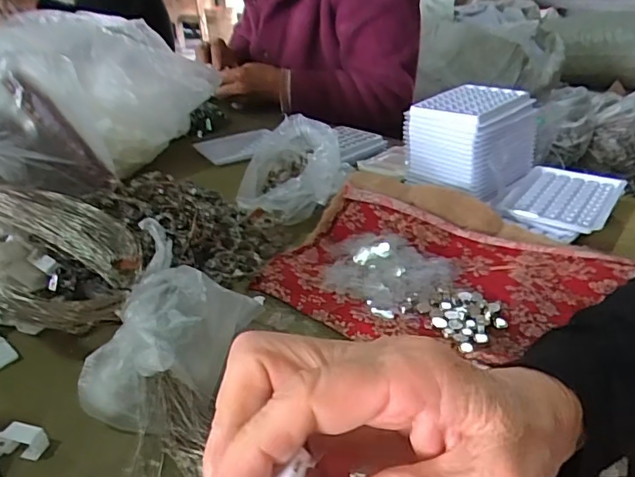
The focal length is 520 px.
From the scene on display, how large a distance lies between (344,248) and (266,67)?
22.35 inches

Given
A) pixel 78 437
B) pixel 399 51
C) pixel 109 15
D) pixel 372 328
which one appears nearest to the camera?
pixel 78 437

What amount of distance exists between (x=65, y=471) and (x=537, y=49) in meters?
1.920

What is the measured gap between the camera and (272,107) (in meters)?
1.003

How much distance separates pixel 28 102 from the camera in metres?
0.463

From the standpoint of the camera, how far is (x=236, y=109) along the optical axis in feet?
3.336

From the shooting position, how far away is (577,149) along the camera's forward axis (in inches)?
60.79

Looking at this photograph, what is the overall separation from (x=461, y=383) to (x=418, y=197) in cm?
37.0

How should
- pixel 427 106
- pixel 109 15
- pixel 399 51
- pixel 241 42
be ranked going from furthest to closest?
pixel 241 42 > pixel 399 51 > pixel 109 15 > pixel 427 106

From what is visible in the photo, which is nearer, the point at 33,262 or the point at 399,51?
the point at 33,262

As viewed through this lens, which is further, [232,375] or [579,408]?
[579,408]

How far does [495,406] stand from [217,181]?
2.084 ft

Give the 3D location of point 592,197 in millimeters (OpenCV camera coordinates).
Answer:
(295, -44, 555)

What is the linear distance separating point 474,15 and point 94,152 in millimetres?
1854

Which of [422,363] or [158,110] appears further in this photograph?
[158,110]

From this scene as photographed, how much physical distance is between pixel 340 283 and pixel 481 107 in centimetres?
26.5

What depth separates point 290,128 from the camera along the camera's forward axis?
625 mm

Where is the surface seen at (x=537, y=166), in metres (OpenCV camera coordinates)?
(0.260, -0.086, 0.614)

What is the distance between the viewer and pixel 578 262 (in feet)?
1.497

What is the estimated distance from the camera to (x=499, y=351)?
0.379m

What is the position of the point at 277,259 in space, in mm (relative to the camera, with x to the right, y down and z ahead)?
(-37, 20, 483)

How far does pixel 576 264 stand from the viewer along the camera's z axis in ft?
1.493

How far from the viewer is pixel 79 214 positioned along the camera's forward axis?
1.503 feet
